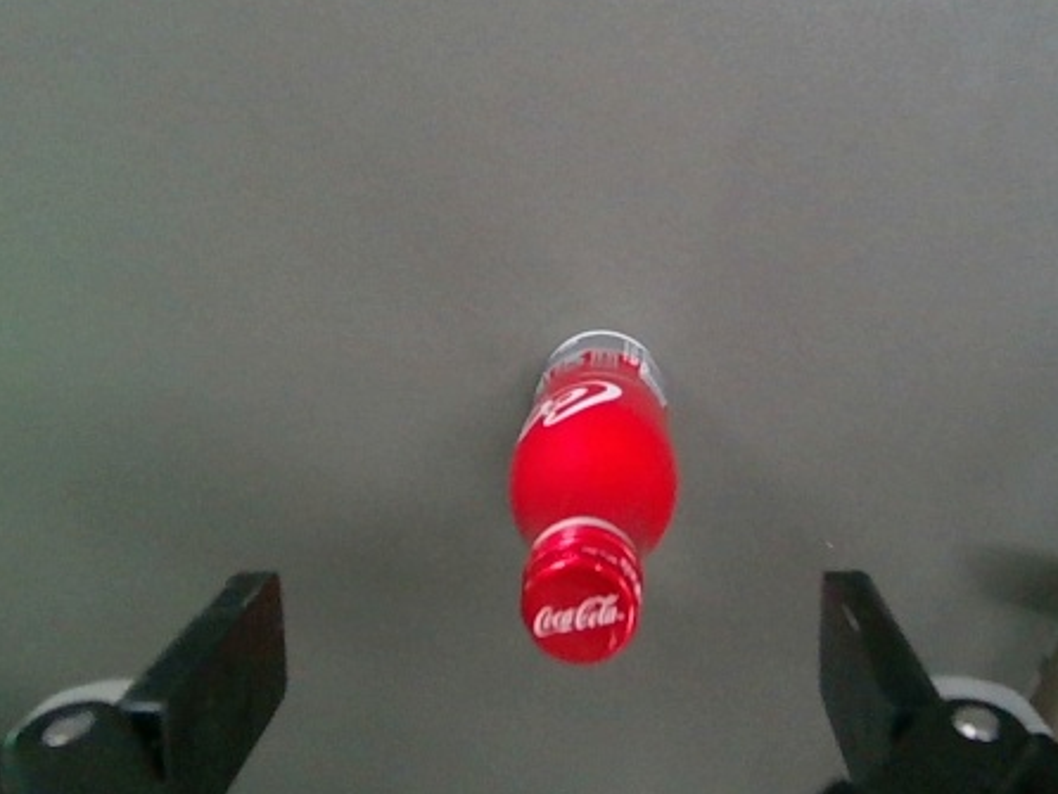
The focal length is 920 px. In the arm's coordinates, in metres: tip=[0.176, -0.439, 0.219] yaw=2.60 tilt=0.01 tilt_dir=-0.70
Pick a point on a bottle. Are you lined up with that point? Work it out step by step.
Bottle: at (596, 472)
Where the gripper would land: (571, 397)
Error right in the image ≈ 0.008 m
Error up in the image ≈ -0.011 m
Image right, in the arm's axes = (cos(yaw), sin(yaw)) = (cos(2.60), sin(2.60)) = (-0.857, 0.516)
Image up, in the arm's axes = (-sin(yaw), cos(yaw)) = (-0.516, -0.857)
Move = error right × image right + error up × image up = 0.008 × (-0.857, 0.516) + (-0.011) × (-0.516, -0.857) = (-0.001, 0.014) m
New position = tip + move = (0.176, -0.439) + (-0.001, 0.014) = (0.175, -0.425) m
Length of the move = √((-0.001)² + 0.014²) = 0.014 m
Lined up (within 0.02 m)? 0.014 < 0.02, so yes
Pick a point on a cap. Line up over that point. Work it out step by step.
Cap: at (580, 591)
Where the gripper would land: (571, 397)
Error right in the image ≈ 0.005 m
Error up in the image ≈ -0.022 m
Image right, in the arm's axes = (cos(yaw), sin(yaw)) = (cos(2.60), sin(2.60)) = (-0.857, 0.516)
Image up, in the arm's axes = (-sin(yaw), cos(yaw)) = (-0.516, -0.857)
Move = error right × image right + error up × image up = 0.005 × (-0.857, 0.516) + (-0.022) × (-0.516, -0.857) = (0.007, 0.021) m
New position = tip + move = (0.176, -0.439) + (0.007, 0.021) = (0.183, -0.418) m
Length of the move = √(0.007² + 0.021²) = 0.022 m
Lined up already (within 0.02 m)? 0.022 ≥ 0.02, so no
